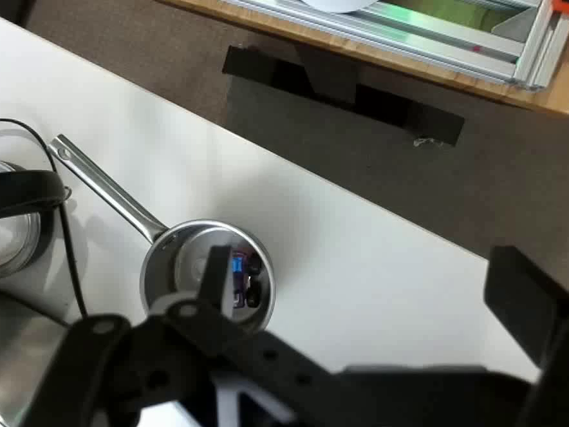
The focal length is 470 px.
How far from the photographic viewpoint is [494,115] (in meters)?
1.26

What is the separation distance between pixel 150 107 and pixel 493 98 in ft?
1.39

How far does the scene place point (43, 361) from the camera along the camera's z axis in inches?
20.99

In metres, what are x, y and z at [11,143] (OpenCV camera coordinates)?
(-0.361, -0.093, 0.614)

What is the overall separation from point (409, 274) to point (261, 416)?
0.50 meters

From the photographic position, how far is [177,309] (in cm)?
11.5

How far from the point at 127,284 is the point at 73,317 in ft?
0.29

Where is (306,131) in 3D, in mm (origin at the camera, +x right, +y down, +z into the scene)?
(60, -231, 1334)

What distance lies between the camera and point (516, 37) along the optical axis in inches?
20.33

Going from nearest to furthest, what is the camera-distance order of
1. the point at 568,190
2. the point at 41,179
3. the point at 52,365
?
1. the point at 52,365
2. the point at 41,179
3. the point at 568,190

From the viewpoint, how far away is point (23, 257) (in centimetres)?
58.2

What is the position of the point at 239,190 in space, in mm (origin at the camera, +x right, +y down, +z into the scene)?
(-56, -29, 582)

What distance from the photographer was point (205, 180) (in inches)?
23.10

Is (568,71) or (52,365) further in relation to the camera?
(568,71)

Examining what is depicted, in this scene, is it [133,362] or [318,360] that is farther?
[318,360]

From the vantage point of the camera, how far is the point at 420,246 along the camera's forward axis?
21.97 inches

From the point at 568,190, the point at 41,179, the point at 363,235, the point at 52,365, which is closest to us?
the point at 52,365

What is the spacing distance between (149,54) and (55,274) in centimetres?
94.7

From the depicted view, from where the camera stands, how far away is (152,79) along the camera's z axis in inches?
54.73

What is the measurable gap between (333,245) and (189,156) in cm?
21.0

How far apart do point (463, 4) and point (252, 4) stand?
239mm

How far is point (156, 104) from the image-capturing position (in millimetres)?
587
